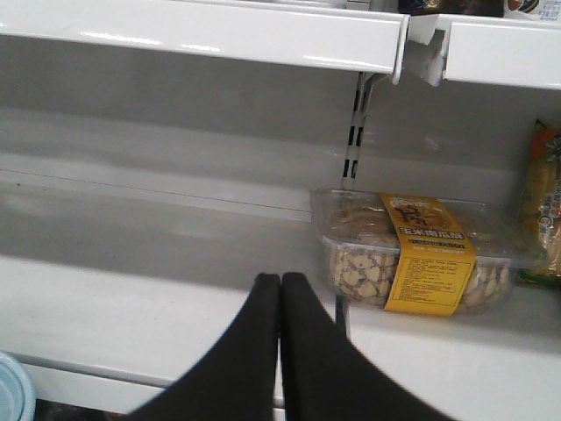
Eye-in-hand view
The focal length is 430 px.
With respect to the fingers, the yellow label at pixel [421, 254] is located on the right.
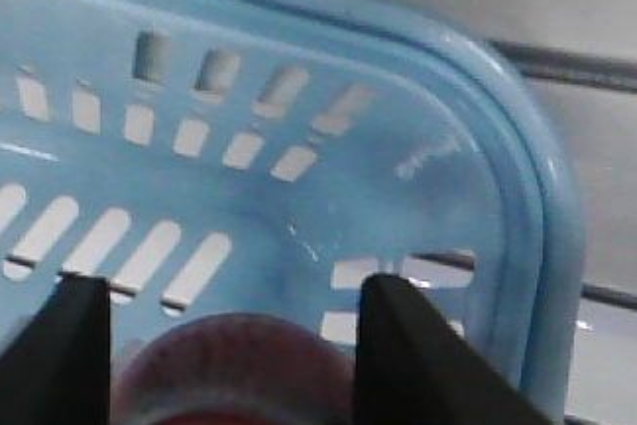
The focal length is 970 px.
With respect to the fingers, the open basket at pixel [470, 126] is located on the right.
